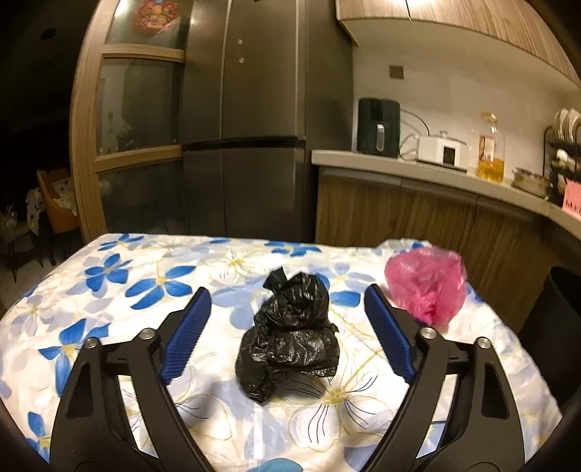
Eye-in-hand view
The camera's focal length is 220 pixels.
In the depth comparison of the surface at (x=328, y=380) and the blue-flowered white tablecloth @ (x=127, y=276), the closer one is the surface at (x=328, y=380).
Measured from the camera, the farther of the surface at (x=275, y=417) and the surface at (x=238, y=219) is the surface at (x=238, y=219).
The scene depth at the crumpled black plastic bag @ (x=289, y=332) is 13 centimeters.
